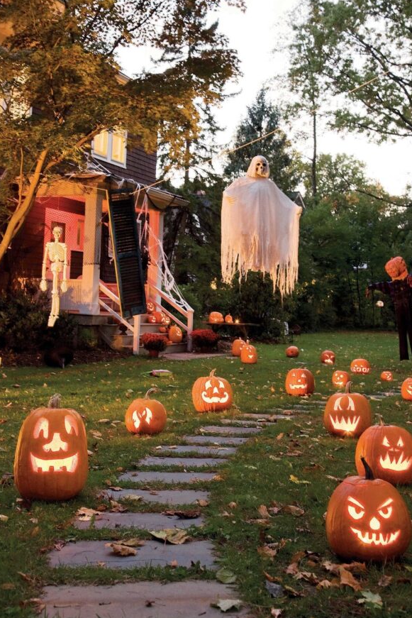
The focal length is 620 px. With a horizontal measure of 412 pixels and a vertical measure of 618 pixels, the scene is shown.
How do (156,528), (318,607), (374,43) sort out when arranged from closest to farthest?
(318,607) < (156,528) < (374,43)

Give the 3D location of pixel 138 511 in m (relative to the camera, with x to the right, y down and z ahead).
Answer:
(-0.41, 1.23, 3.79)

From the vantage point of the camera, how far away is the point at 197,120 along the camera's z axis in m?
10.1

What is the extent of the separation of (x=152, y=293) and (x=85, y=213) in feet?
11.0

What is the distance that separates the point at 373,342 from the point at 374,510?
1977 cm

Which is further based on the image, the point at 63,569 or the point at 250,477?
the point at 250,477

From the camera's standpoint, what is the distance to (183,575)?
2830 millimetres

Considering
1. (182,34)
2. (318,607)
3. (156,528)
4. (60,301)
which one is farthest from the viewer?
(60,301)

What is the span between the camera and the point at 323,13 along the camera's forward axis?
1836 cm

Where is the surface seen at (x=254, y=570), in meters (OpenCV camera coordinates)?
(0.23, 1.23, 2.92)

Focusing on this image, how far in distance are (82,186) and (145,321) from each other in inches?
169

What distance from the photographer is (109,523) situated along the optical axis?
11.7 ft

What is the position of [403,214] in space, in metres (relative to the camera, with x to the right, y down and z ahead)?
(10.99, -5.24, 34.15)

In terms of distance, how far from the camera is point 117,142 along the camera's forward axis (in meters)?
18.8

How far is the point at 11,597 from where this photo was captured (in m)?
2.58

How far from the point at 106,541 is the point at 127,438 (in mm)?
2453

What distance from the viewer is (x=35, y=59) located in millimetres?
8818

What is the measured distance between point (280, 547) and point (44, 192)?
36.6 feet

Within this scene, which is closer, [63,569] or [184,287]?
[63,569]

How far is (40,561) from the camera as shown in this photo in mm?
2969

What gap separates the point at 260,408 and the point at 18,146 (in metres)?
5.33

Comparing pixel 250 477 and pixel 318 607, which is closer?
pixel 318 607

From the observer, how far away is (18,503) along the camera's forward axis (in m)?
3.93
